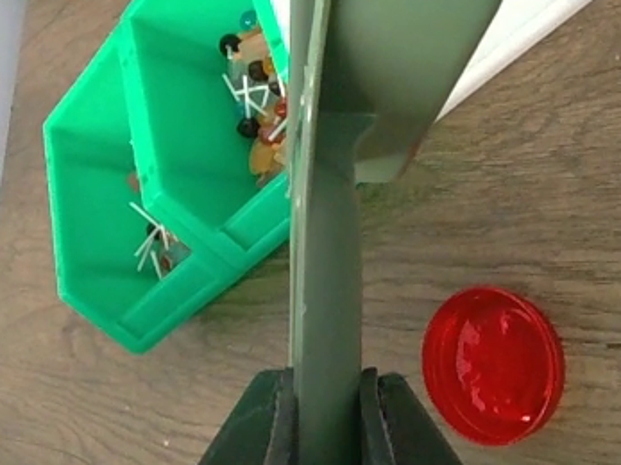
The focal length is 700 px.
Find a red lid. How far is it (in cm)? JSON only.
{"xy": [493, 355], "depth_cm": 30.4}
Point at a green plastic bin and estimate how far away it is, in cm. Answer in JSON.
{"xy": [199, 186], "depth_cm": 39.9}
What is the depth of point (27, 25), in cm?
82.1
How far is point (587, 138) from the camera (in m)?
0.294
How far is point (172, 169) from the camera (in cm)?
39.4
